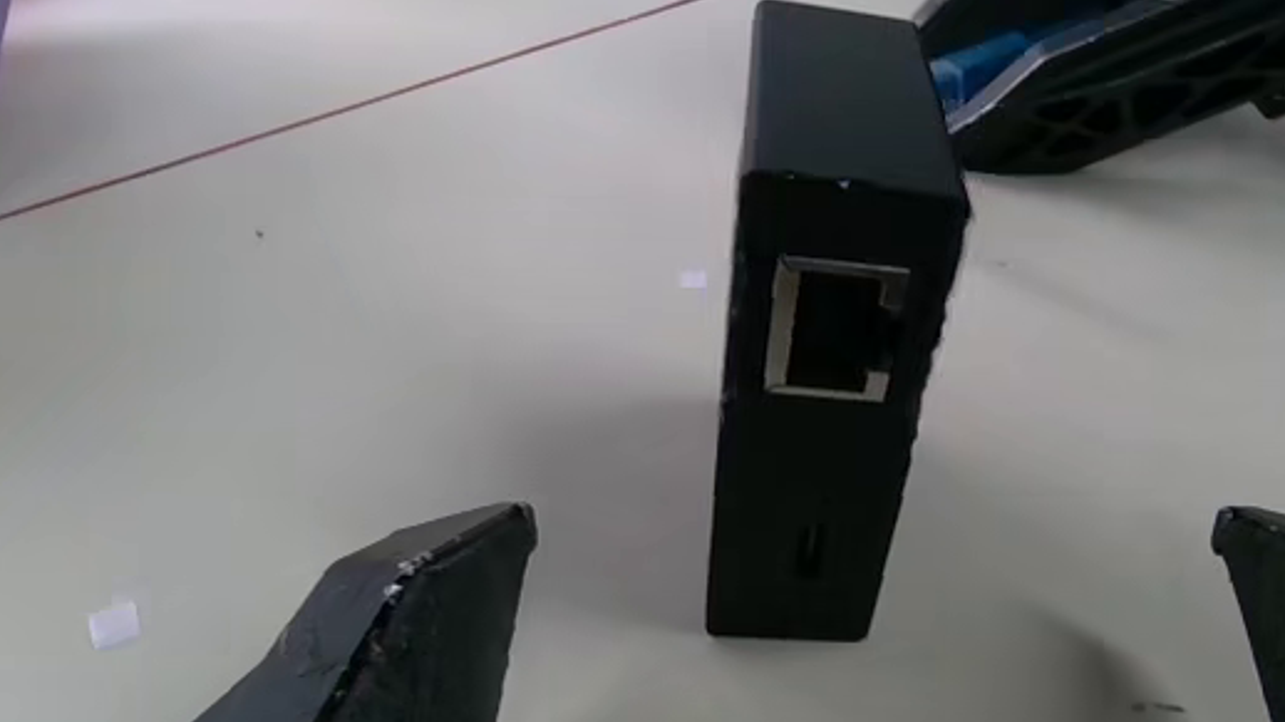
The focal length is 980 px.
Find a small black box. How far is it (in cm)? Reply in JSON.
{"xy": [849, 182], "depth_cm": 7.9}
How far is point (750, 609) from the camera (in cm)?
11.0
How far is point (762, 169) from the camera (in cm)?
8.1
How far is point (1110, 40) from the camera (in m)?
0.17
